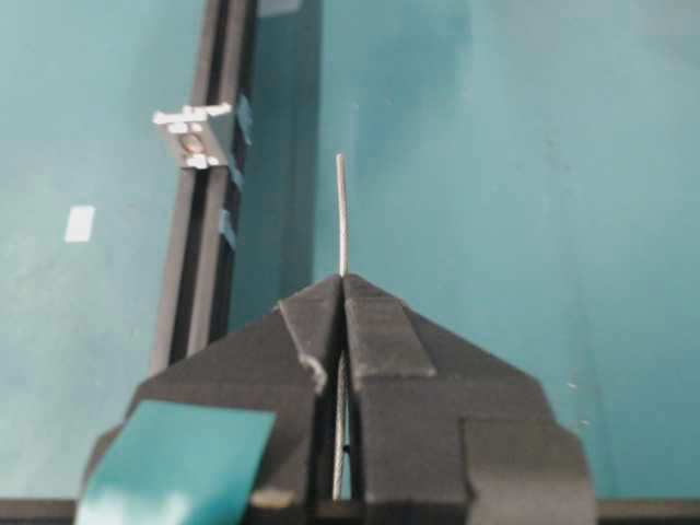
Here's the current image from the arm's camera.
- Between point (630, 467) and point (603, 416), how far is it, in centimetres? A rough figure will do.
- 2 centimetres.
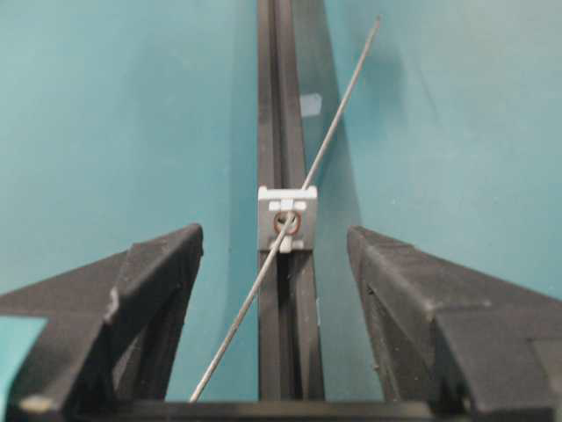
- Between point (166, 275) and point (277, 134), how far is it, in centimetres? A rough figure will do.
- 14 centimetres.
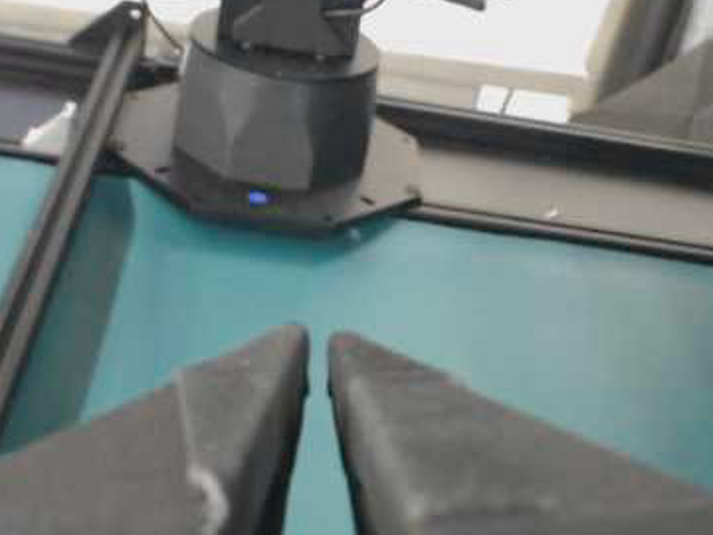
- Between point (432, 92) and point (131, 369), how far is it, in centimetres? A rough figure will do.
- 78 centimetres.
